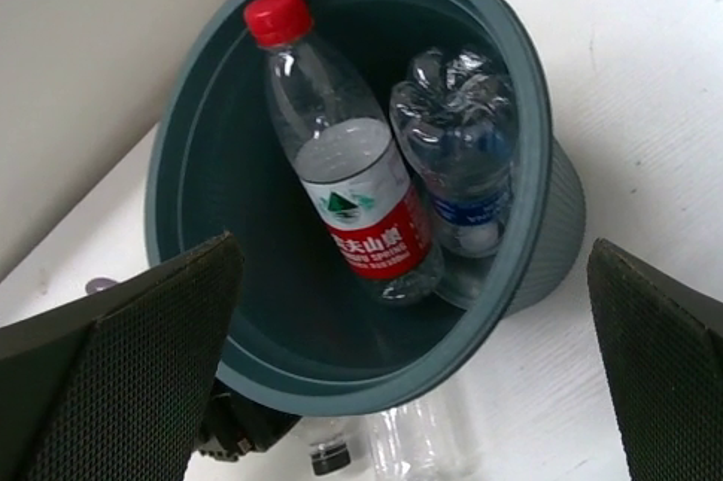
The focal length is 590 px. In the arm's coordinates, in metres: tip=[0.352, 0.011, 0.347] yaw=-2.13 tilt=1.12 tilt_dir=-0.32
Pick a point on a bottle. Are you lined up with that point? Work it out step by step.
Bottle: at (328, 118)
Spot straight below the gripper: (522, 266)
Offset right in the picture ≈ -0.128 m
Offset up in the picture ≈ 0.089 m
Picture right, in the arm's axes = (cos(yaw), sin(yaw)) = (cos(-2.13), sin(-2.13)) = (-0.531, -0.848)
Picture up, in the arm's axes = (-sin(yaw), cos(yaw)) = (0.848, -0.531)
Move = offset right · picture right + offset up · picture up = -0.128 · (-0.531, -0.848) + 0.089 · (0.848, -0.531) = (0.143, 0.061) m
Target = tip + move = (0.352, 0.011) + (0.143, 0.061) = (0.495, 0.072) m
Distance to move = √(0.143² + 0.061²) = 0.155 m
Lined up (within 0.02 m)? 0.155 ≥ 0.02, so no
